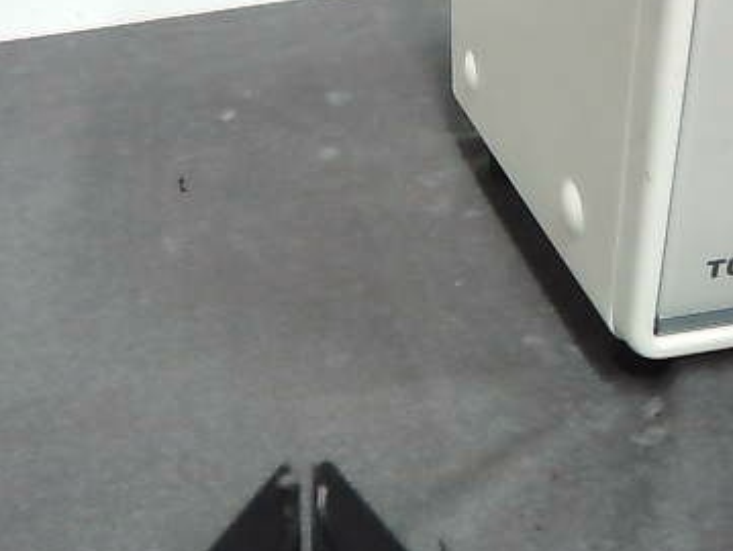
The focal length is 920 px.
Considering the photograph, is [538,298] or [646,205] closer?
[646,205]

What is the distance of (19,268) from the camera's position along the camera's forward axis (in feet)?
1.329

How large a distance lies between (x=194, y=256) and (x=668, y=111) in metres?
0.227

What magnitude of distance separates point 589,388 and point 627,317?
4.4 centimetres

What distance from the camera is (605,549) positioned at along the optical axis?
0.259 metres

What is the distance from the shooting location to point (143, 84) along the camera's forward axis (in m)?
0.582

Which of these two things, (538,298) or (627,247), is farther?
(538,298)

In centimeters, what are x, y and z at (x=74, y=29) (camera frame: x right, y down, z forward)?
(-21.9, -18.5, 68.3)

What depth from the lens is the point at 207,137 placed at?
0.509 metres

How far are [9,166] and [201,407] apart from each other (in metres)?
0.247

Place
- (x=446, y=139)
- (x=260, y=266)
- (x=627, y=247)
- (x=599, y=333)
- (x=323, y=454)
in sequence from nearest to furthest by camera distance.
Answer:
(x=627, y=247) < (x=323, y=454) < (x=599, y=333) < (x=260, y=266) < (x=446, y=139)

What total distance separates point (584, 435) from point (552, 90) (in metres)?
0.112

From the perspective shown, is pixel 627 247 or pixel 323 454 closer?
pixel 627 247

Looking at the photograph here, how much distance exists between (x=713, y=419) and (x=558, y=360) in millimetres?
53

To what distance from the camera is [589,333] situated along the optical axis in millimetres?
340

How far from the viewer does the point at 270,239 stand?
16.24 inches

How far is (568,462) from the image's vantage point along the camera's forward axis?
28.8cm

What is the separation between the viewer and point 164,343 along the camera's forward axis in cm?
35.2

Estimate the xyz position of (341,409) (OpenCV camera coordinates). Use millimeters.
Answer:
(-8, 45, 314)

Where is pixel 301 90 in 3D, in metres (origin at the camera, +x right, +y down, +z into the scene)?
(-0.039, -0.111, 0.551)

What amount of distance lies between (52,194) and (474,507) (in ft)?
0.950

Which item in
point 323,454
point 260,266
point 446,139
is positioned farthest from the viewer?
point 446,139

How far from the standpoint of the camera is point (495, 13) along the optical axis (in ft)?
1.187
